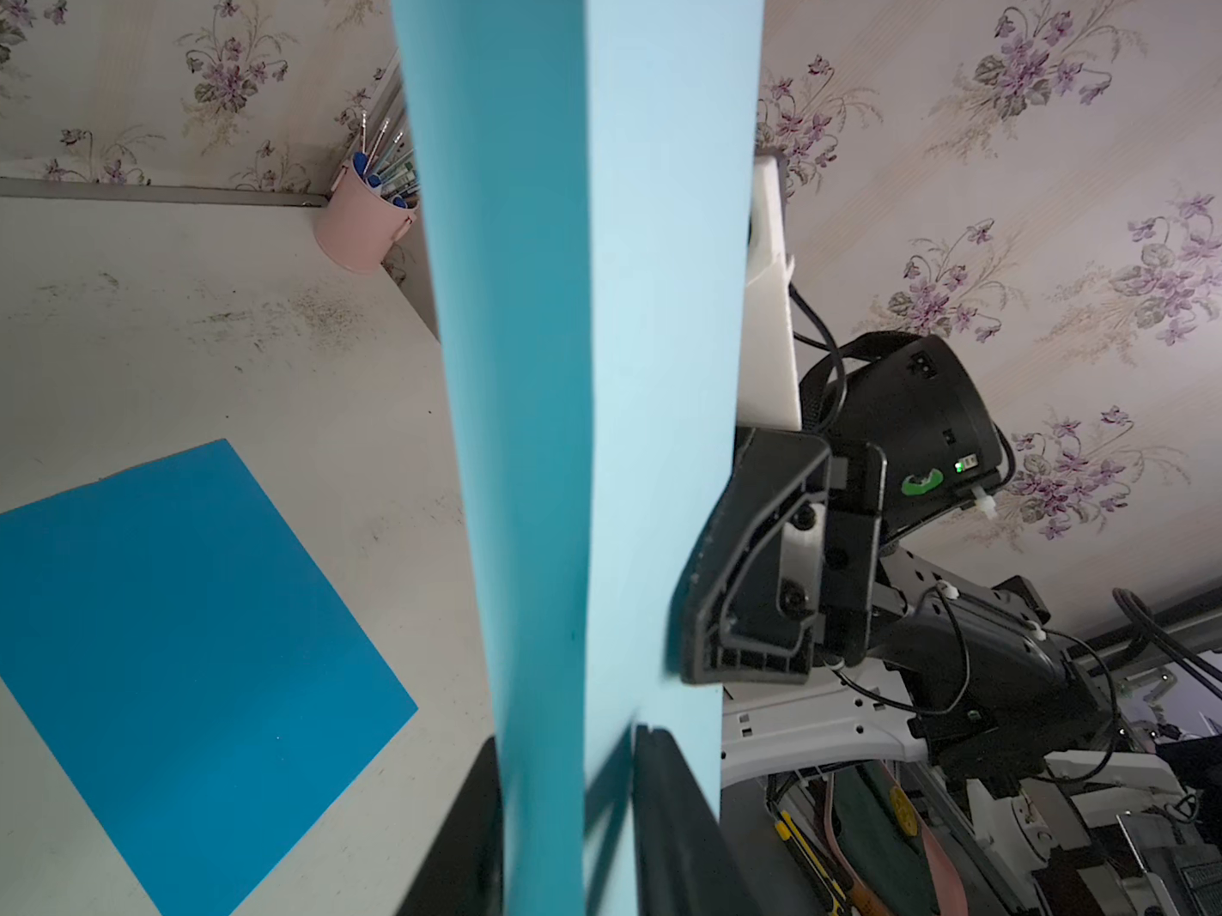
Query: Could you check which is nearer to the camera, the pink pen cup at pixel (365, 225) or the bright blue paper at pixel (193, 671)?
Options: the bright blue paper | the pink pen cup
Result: the bright blue paper
